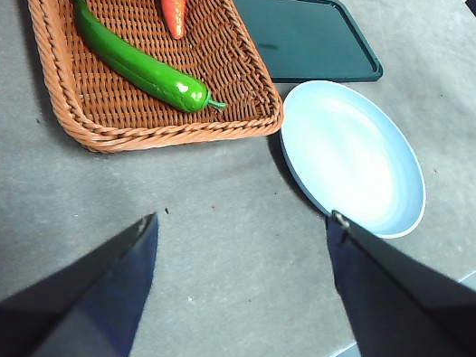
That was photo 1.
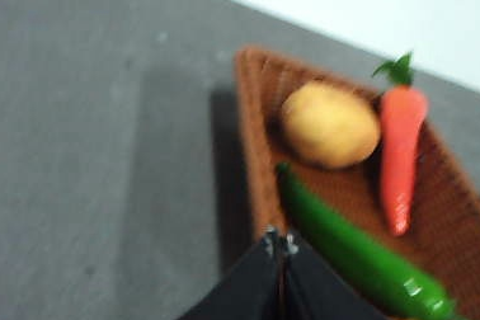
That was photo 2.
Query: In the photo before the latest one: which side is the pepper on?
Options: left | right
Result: left
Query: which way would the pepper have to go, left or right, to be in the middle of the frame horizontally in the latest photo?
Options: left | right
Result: left
